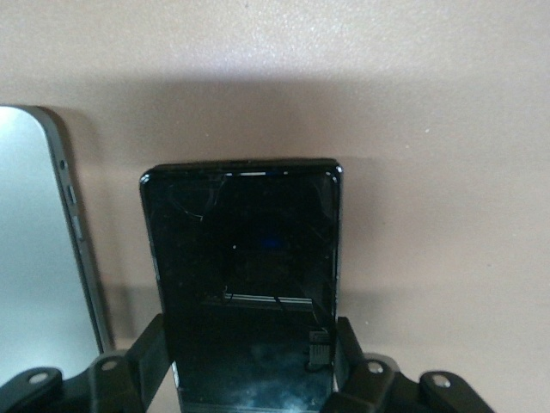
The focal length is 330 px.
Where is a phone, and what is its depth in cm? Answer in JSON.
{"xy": [245, 231], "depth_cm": 12.3}
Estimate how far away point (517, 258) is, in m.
0.140
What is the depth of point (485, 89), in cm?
11.6
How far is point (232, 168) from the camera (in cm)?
11.7
